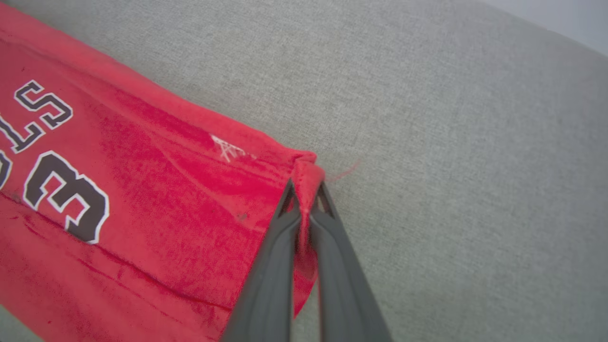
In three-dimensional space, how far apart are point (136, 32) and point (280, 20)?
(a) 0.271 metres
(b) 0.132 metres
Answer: (b) 0.132 metres
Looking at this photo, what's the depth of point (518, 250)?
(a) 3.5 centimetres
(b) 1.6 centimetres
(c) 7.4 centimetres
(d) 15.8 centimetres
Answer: (d) 15.8 centimetres
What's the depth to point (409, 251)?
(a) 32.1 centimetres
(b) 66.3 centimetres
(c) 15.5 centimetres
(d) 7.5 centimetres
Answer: (c) 15.5 centimetres
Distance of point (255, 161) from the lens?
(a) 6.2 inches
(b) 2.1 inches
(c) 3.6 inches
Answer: (a) 6.2 inches
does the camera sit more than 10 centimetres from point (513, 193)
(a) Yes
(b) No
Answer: (a) Yes
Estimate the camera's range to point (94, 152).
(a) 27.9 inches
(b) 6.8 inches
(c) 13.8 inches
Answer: (b) 6.8 inches
